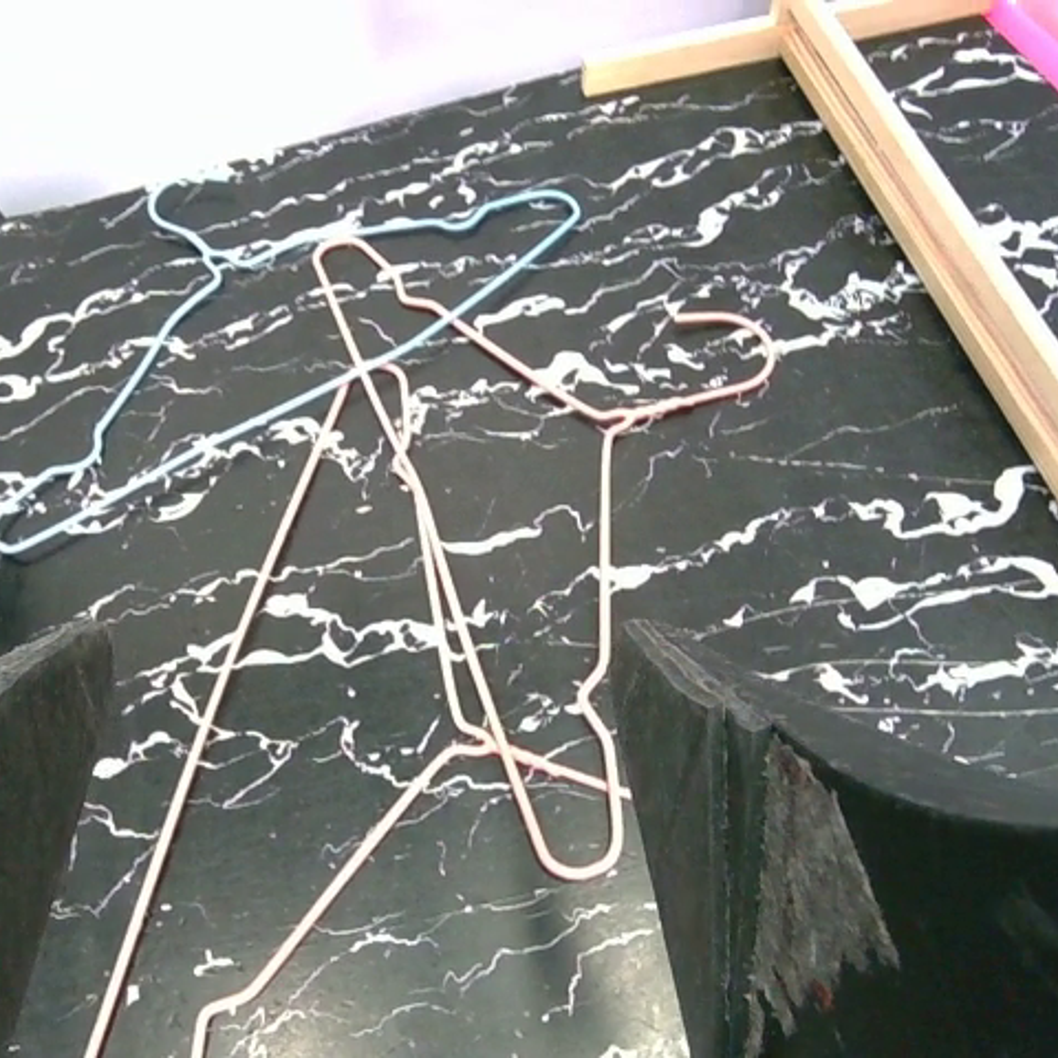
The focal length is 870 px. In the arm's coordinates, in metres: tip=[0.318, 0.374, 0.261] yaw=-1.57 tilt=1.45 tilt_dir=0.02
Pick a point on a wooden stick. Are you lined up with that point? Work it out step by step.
Wooden stick: at (1048, 397)
Going straight down, the gripper lands at: (469, 893)
Offset right in the image ~ 0.274 m
Offset up in the image ~ 0.188 m
Image right, in the arm's axes = (cos(yaw), sin(yaw)) = (cos(-1.57), sin(-1.57)) = (0.001, -1.000)
Image up, in the arm's axes = (-sin(yaw), cos(yaw)) = (1.000, 0.001)
Move = offset right * image right + offset up * image up = 0.274 * (0.001, -1.000) + 0.188 * (1.000, 0.001) = (0.188, -0.274) m
New position = tip + move = (0.318, 0.374) + (0.188, -0.274) = (0.506, 0.100) m
Length of the move = sqrt(0.188**2 + (-0.274)**2) = 0.332 m
Lined up (within 0.02 m)? 0.332 >= 0.02, so no
